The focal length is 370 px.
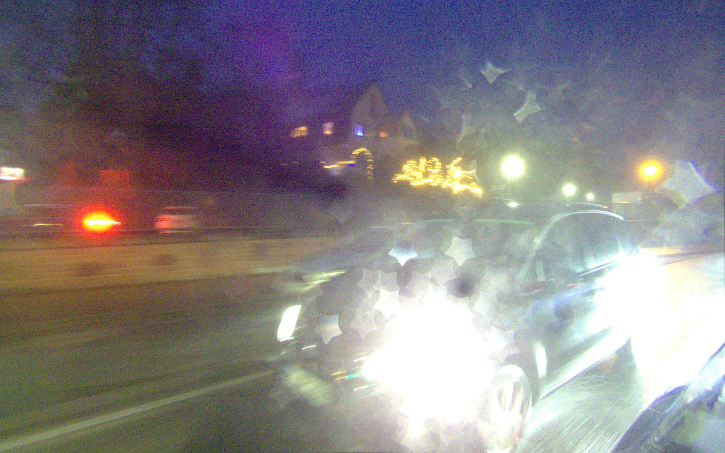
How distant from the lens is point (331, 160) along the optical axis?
99.1 ft

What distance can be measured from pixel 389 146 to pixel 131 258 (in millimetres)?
25568

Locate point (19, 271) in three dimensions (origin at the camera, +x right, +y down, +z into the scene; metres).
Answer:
(-6.41, 0.91, 7.10)

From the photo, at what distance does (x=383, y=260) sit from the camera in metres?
3.80

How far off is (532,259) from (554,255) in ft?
0.86

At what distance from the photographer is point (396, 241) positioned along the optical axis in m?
3.95

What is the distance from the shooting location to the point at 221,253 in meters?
9.45

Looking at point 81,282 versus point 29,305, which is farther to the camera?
point 81,282

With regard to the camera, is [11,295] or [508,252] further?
[11,295]

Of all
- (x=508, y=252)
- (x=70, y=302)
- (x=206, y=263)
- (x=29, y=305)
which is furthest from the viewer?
(x=206, y=263)

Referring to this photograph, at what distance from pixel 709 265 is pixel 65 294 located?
19.2m

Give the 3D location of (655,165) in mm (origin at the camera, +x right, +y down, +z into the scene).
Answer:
(19316, -3536, 24338)

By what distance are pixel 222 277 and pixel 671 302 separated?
9560 millimetres

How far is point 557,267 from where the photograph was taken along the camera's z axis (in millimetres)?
3747

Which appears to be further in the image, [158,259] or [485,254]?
[158,259]

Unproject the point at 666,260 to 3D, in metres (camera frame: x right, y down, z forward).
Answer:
(12.25, 1.46, 14.87)

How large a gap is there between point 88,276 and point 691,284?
1407 centimetres

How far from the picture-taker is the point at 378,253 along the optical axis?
12.6ft

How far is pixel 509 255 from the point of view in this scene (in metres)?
3.28

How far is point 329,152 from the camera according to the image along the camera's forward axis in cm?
3038

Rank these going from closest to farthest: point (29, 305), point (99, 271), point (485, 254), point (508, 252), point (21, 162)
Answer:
1. point (508, 252)
2. point (485, 254)
3. point (29, 305)
4. point (99, 271)
5. point (21, 162)

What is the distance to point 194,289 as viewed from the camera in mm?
7642

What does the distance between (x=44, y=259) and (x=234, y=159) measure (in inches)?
816
